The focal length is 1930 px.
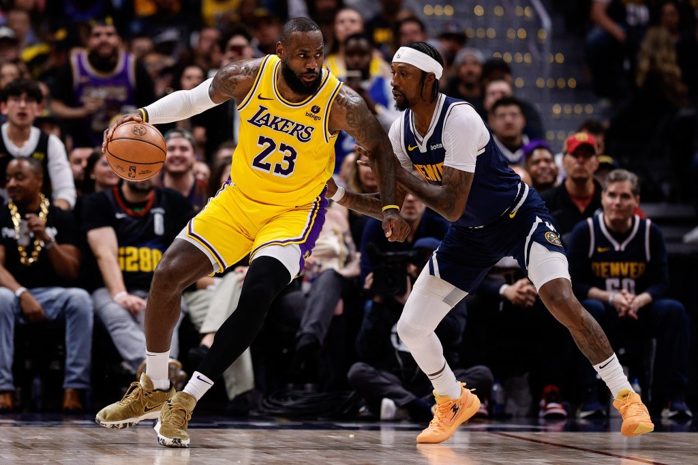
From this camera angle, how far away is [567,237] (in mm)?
15625

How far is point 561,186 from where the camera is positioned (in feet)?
53.7

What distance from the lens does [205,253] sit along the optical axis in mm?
10164

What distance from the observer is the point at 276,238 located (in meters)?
10.2

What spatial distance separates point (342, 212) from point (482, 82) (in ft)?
17.7

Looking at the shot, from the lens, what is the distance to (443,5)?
25234 millimetres

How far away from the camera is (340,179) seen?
17.5 m

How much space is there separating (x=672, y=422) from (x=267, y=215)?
4.63m

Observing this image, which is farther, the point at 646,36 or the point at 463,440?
the point at 646,36

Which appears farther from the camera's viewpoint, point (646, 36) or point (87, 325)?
point (646, 36)

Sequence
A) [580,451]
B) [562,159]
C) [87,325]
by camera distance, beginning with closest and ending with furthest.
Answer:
[580,451] < [87,325] < [562,159]

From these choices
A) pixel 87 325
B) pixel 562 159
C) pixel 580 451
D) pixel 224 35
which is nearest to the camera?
pixel 580 451

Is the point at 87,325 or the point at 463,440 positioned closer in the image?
the point at 463,440

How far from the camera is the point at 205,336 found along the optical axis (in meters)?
14.5

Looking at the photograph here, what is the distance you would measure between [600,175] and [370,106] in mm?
2257

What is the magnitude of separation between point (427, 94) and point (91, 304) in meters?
4.51

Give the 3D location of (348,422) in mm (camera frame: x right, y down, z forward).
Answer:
(-2, 1327, 13477)

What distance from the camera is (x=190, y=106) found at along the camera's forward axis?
35.0 ft

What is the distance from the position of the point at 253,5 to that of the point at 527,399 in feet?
30.3

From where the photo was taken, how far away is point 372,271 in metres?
14.4

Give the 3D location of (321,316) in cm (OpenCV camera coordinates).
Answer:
(-20, 62, 1422)

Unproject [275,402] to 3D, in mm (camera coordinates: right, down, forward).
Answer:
(-545, 1254, 14219)

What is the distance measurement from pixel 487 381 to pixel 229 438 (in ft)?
11.7
